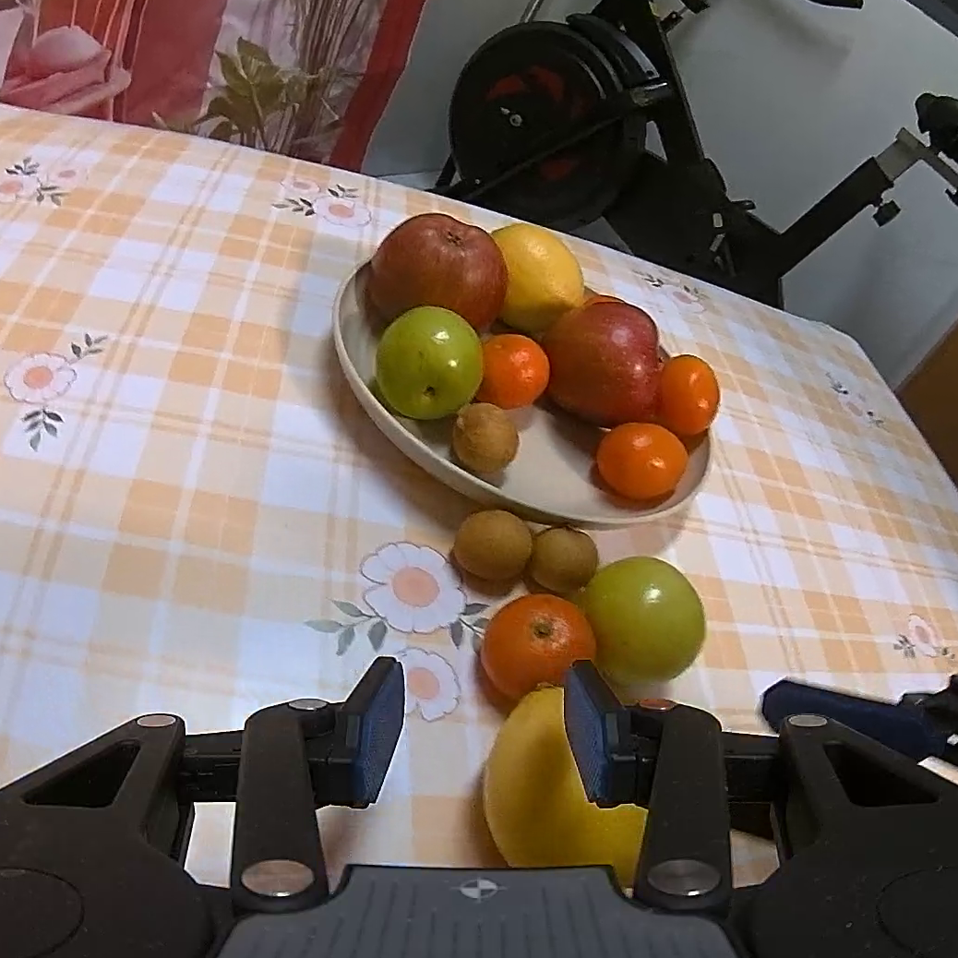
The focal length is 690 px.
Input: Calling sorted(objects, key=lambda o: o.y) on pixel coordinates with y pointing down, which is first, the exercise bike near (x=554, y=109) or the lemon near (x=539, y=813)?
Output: the exercise bike
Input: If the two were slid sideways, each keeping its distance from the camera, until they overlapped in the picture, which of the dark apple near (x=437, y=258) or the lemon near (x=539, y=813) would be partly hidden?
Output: the dark apple
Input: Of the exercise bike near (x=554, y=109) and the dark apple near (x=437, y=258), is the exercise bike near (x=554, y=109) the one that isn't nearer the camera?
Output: yes
